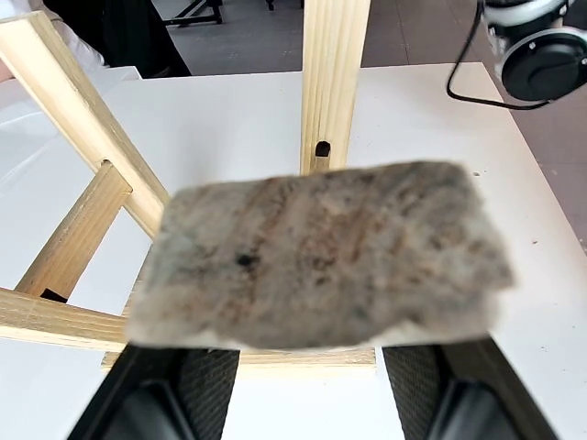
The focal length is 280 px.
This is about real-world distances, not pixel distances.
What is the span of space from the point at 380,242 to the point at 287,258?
0.021 m

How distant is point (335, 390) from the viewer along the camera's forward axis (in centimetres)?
22.5

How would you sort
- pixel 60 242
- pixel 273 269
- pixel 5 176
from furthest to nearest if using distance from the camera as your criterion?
1. pixel 5 176
2. pixel 60 242
3. pixel 273 269

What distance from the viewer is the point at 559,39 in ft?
0.769

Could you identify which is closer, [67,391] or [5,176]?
[67,391]

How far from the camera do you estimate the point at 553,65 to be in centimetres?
24.6

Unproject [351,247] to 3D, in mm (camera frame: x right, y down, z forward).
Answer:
(11, 2, 61)

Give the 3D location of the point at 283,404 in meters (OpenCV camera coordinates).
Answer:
(-0.016, 0.134, 0.224)

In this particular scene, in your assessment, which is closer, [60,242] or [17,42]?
[17,42]

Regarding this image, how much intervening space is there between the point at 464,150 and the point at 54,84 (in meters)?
0.422

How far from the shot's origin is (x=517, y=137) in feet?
1.272

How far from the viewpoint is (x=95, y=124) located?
0.498ft

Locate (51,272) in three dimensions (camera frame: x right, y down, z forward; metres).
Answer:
(-0.130, 0.018, 0.143)

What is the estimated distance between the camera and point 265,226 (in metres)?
0.065

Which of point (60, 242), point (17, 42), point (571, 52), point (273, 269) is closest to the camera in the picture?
point (273, 269)

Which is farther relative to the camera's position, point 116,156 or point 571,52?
point 571,52

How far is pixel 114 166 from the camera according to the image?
173 millimetres

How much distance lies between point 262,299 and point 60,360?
1.035 feet

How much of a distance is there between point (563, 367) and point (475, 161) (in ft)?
0.824

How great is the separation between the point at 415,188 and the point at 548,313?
279mm

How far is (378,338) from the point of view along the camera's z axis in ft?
0.173

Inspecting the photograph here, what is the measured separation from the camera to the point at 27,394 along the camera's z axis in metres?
0.245

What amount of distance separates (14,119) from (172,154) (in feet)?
1.398
